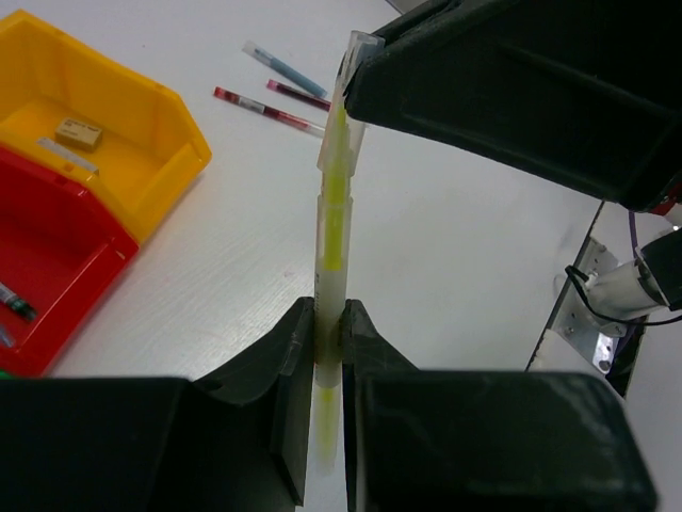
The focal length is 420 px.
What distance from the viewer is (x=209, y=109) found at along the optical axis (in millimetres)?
456

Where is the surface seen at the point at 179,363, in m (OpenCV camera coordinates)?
(-0.131, 0.081, 0.330)

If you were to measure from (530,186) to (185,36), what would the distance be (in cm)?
50.9

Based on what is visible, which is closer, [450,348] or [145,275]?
[145,275]

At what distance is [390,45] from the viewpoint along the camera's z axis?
8.6 cm

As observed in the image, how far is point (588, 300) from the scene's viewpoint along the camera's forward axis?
1.767ft

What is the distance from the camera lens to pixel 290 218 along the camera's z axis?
432mm

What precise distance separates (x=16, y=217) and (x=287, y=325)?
32.0 centimetres

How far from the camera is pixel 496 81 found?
91 millimetres

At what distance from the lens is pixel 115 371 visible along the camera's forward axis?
31.1 cm

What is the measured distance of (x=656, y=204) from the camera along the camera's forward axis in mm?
106

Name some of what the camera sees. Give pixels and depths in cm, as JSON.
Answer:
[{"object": "tan eraser", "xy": [79, 132], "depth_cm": 36.4}, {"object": "yellow bin", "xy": [171, 128], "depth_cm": 36.8}, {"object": "yellow core", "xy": [335, 192], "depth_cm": 11.3}]

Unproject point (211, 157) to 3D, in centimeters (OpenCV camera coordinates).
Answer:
(-12.6, -9.8, 39.4)

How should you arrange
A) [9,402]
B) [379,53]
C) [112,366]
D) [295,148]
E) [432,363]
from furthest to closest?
1. [295,148]
2. [432,363]
3. [112,366]
4. [379,53]
5. [9,402]

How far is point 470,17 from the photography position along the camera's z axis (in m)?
0.082

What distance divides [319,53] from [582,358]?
20.59 inches

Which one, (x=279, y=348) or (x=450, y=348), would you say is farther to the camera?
(x=450, y=348)

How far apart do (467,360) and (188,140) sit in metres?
0.351
